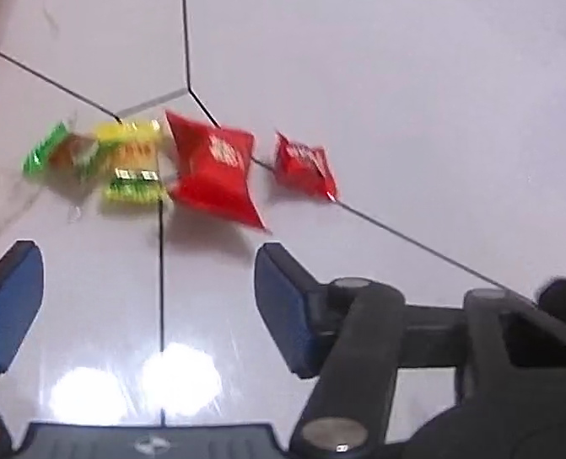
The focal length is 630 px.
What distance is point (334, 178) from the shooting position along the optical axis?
1.064 feet

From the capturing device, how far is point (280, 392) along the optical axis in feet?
0.869

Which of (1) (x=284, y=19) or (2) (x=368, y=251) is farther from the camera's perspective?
(1) (x=284, y=19)

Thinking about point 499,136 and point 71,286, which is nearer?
point 71,286

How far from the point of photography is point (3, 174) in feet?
0.894

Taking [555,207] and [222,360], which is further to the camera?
[555,207]

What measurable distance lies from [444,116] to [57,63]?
9.12 inches

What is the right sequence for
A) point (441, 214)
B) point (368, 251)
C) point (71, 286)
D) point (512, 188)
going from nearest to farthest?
point (71, 286)
point (368, 251)
point (441, 214)
point (512, 188)

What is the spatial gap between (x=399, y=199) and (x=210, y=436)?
281 millimetres

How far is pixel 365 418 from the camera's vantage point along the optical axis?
71 mm

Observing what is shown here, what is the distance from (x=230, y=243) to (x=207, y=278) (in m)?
0.021

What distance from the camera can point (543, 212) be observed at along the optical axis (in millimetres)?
364

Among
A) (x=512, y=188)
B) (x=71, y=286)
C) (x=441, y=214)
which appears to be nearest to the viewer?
(x=71, y=286)

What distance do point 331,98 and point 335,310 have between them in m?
0.266

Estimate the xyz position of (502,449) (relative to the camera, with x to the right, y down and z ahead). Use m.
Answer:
(0.025, 0.025, 0.064)

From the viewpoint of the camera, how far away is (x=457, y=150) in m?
0.368

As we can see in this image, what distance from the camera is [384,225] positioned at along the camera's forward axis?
324 millimetres

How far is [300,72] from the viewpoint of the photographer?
0.362 metres

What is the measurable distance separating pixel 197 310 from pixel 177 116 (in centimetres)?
9.3

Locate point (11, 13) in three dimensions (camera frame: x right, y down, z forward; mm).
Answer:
(-154, -122, 320)

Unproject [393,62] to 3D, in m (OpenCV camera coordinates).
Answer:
(0.073, -0.104, 0.391)

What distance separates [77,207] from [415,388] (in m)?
0.177

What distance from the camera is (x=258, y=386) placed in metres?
0.263
